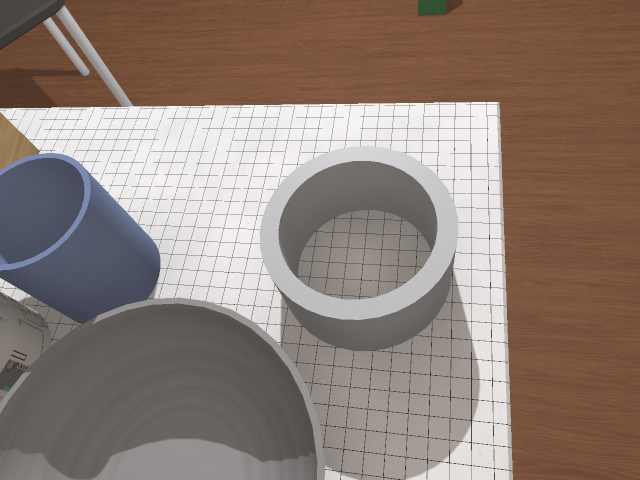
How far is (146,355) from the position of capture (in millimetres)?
260

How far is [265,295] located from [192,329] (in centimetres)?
4.9

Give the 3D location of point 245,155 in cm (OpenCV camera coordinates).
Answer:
(-4.9, -5.6, 33.8)

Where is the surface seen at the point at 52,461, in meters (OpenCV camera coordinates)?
(-0.128, 0.106, 0.244)

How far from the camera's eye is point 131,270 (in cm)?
27.7

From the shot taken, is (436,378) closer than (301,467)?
No

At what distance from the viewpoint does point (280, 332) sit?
275 mm

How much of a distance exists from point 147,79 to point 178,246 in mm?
1547

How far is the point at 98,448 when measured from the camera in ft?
0.833

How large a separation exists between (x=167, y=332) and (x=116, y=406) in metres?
0.047

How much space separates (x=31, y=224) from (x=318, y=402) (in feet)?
0.610

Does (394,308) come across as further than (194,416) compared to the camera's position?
No

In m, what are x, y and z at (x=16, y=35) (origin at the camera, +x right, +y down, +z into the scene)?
(-0.692, -0.466, 1.163)

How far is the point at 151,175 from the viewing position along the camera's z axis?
343 millimetres

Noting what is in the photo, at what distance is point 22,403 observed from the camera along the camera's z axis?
0.237m

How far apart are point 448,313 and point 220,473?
0.137 metres

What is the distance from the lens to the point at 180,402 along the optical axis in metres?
0.261

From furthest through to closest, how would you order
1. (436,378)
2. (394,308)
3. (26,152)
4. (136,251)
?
(26,152), (136,251), (436,378), (394,308)

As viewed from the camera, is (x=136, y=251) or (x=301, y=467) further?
(x=136, y=251)

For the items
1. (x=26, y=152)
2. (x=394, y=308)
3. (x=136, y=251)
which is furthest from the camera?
(x=26, y=152)

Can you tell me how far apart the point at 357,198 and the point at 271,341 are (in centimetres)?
10.6

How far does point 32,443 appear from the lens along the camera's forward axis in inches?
9.46

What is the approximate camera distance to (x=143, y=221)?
32.6cm
